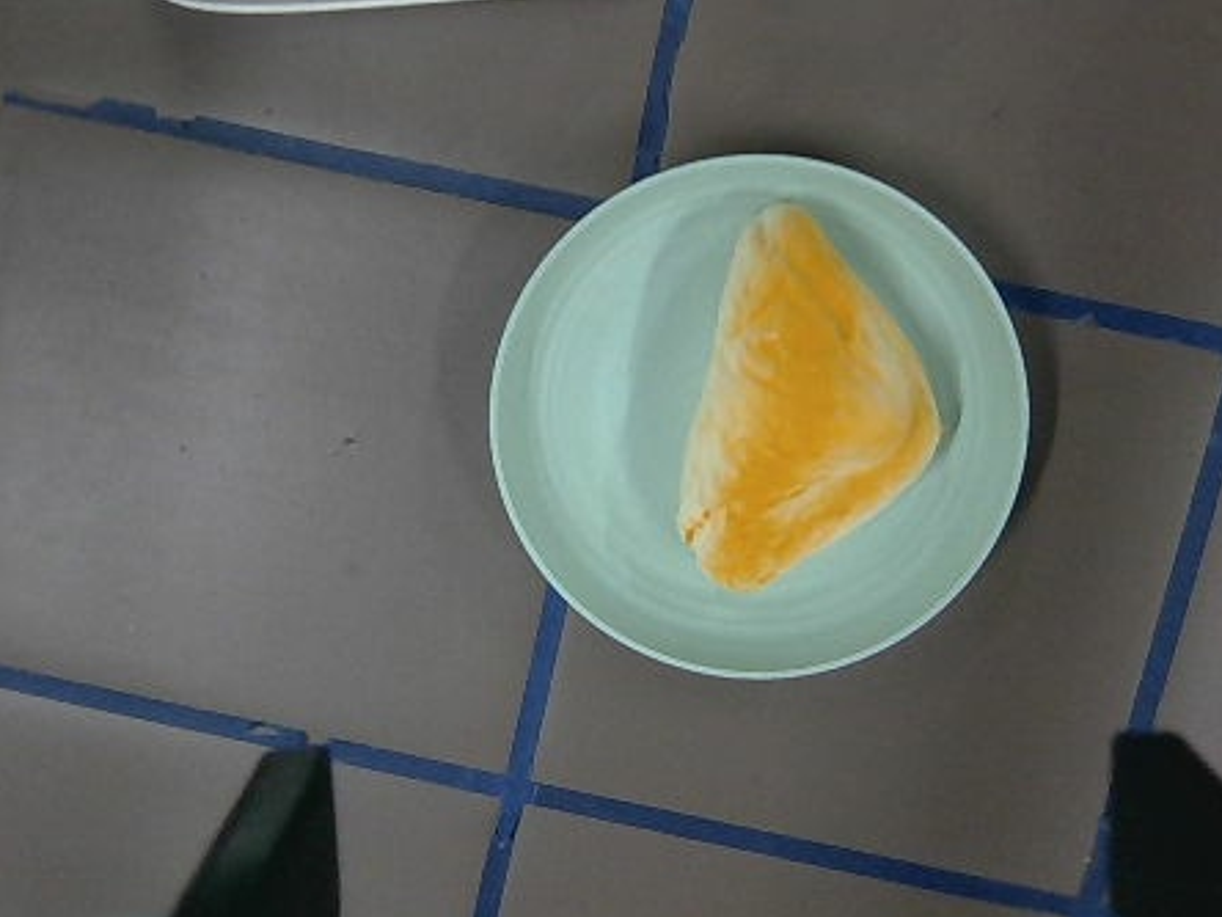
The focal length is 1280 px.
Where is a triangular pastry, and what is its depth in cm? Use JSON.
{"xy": [818, 428], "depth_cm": 44.7}
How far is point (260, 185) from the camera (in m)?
0.495
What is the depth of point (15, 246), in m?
0.502
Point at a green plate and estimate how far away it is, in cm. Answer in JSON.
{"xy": [604, 353], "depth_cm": 48.9}
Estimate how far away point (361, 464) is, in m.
0.507
